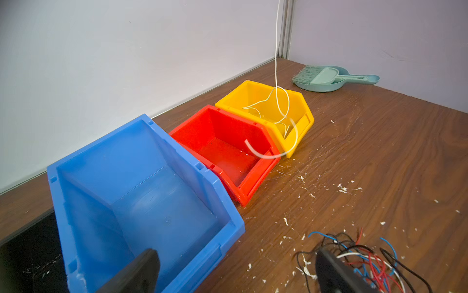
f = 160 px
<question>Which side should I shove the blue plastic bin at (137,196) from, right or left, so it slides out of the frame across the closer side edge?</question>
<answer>right</answer>
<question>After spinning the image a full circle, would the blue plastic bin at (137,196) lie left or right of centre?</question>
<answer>left</answer>
